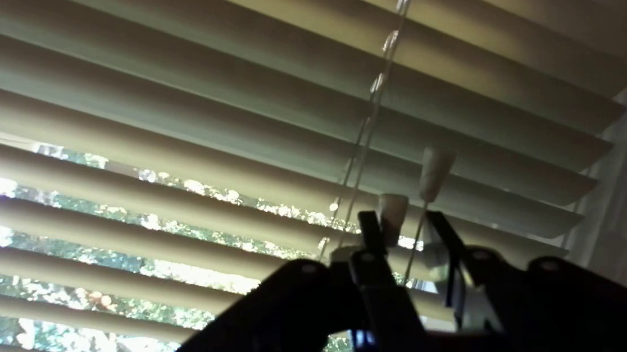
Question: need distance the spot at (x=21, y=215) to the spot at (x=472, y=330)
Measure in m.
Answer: ~0.174 metres

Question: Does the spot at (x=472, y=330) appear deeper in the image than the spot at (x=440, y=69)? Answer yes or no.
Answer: No

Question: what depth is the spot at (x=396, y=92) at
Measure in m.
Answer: ~0.190 metres

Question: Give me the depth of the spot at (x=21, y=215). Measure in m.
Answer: ~0.171 metres

